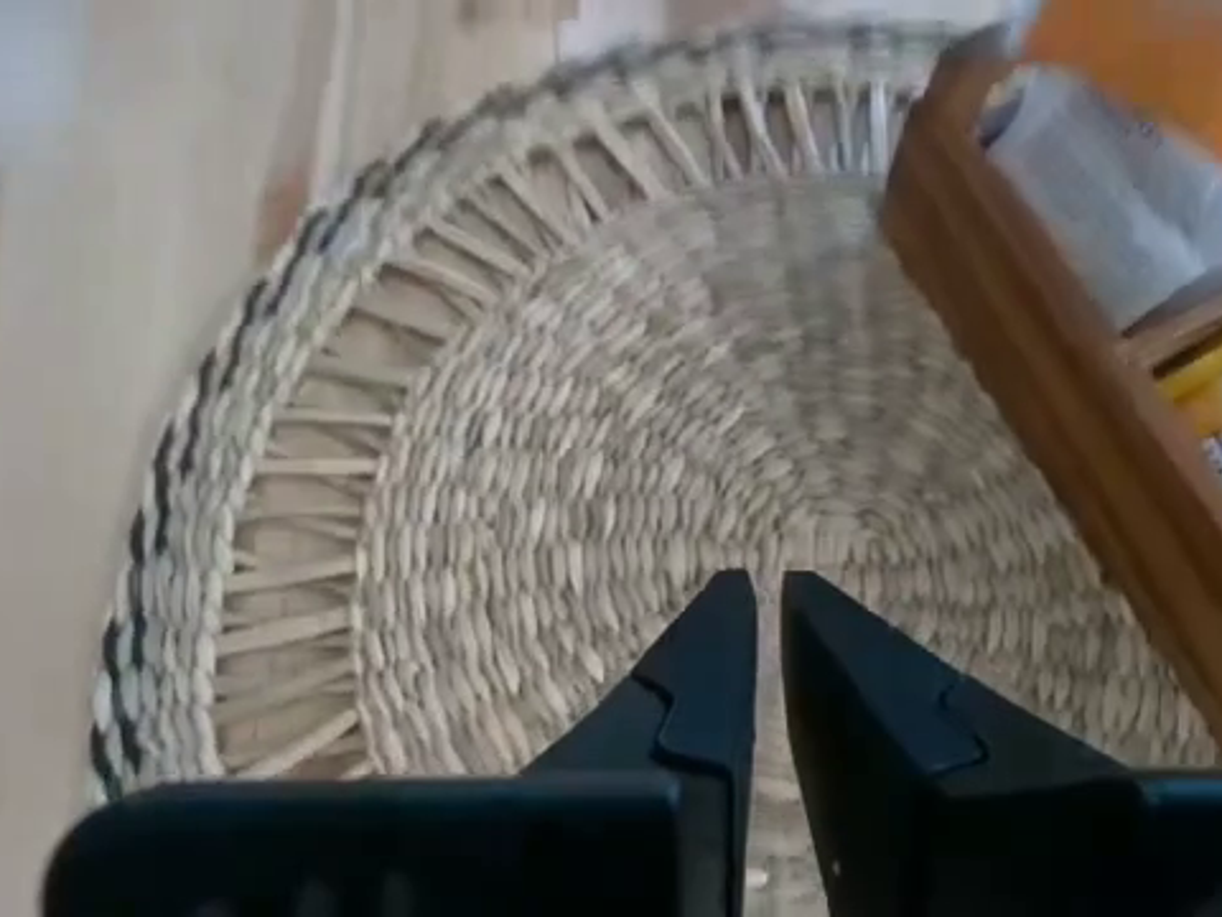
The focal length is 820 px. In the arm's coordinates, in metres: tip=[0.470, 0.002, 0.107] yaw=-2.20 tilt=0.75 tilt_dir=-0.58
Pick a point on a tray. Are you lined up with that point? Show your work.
Tray: pixel (1093, 436)
Spot straight below the gripper: (759, 689)
Error right in the picture ≈ 0.080 m
Error up in the picture ≈ 0.055 m
Picture right, in the arm's axes = (cos(yaw), sin(yaw)) = (cos(-2.20), sin(-2.20)) = (-0.589, -0.808)
Picture up, in the arm's axes = (-sin(yaw), cos(yaw)) = (0.808, -0.589)
Move = error right × picture right + error up × picture up = 0.080 × (-0.589, -0.808) + 0.055 × (0.808, -0.589) = (-0.003, -0.097) m
Goal = tip + move = (0.470, 0.002) + (-0.003, -0.097) = (0.467, -0.095) m
Distance to move = √((-0.003)² + (-0.097)²) = 0.097 m
Lined up (within 0.02 m)? 0.097 ≥ 0.02, so no
